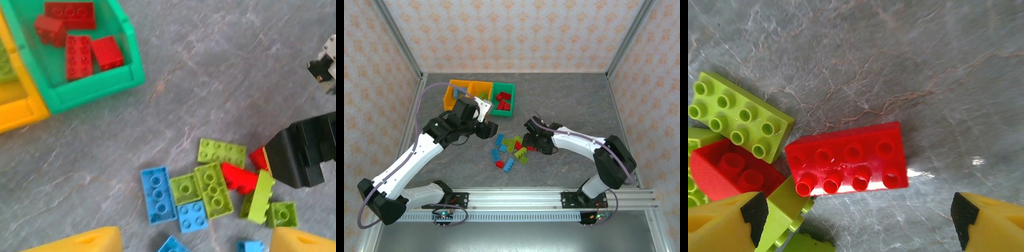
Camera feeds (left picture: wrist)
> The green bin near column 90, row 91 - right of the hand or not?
no
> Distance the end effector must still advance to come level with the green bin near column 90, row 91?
About 0.237 m, forward only.
